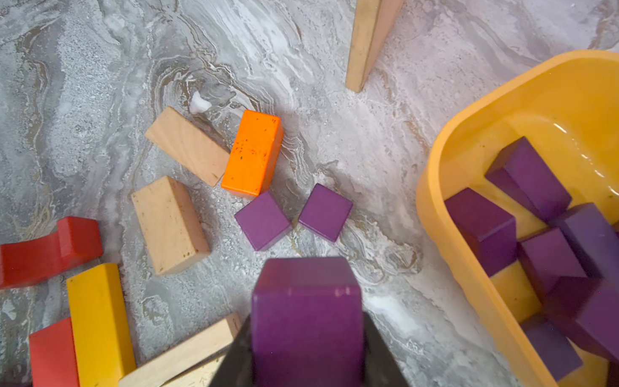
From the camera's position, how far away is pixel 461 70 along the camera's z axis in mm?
248

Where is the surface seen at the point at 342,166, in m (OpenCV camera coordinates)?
(0.027, -0.022, 0.235)

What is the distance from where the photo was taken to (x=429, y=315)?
0.696 ft

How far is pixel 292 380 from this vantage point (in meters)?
0.079

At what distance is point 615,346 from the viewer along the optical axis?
6.40 inches

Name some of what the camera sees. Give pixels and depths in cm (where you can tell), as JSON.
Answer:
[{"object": "orange block", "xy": [252, 152], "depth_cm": 20.9}, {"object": "storage bin", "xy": [438, 164]}]

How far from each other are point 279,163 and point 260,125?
3.6 cm

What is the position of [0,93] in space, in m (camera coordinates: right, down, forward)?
(-0.295, -0.088, 0.258)

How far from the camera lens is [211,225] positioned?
22.9 cm

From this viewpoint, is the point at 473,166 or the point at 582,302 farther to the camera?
the point at 473,166

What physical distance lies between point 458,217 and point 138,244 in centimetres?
24.1

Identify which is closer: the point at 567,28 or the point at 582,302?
the point at 582,302

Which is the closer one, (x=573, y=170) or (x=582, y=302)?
(x=582, y=302)

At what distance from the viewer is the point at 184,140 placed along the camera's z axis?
0.739 ft

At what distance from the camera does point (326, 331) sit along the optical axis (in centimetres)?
7.8

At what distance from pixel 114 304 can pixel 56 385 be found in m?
0.055

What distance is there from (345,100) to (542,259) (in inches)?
6.94

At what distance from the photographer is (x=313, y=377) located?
0.079m
